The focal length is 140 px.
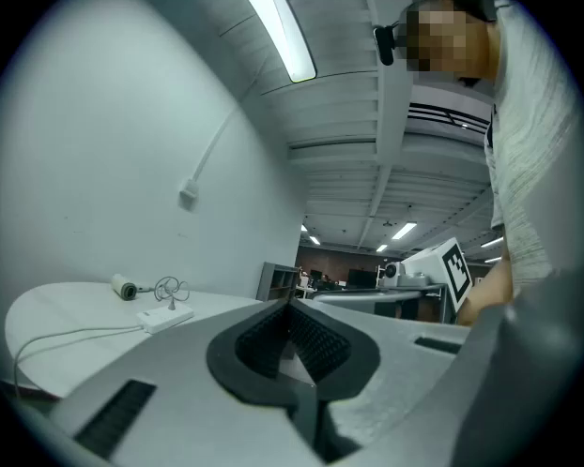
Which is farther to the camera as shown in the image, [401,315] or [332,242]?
[332,242]

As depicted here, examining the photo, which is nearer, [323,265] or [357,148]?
[357,148]

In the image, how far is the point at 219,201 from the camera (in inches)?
35.48

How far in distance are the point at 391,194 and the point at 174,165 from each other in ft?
9.932

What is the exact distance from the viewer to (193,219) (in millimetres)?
745

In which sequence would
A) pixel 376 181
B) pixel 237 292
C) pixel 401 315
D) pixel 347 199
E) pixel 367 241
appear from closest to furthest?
pixel 401 315, pixel 237 292, pixel 376 181, pixel 347 199, pixel 367 241

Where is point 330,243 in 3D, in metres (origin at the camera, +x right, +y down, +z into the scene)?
(1.247, 0.324, 4.563)

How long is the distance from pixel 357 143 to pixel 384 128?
50.4cm

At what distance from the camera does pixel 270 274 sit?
1437 mm

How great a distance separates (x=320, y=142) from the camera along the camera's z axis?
5.239 ft

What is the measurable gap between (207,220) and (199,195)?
0.169 meters

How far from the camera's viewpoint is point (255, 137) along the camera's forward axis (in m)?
1.139

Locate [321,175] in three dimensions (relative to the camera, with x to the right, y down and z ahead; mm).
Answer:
(500, -974, 2267)

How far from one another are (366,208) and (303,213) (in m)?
1.524

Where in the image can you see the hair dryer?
[125,289]

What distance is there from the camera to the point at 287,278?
1.814 metres

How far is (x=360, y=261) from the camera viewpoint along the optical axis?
13.705 ft

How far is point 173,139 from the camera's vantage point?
1.752ft
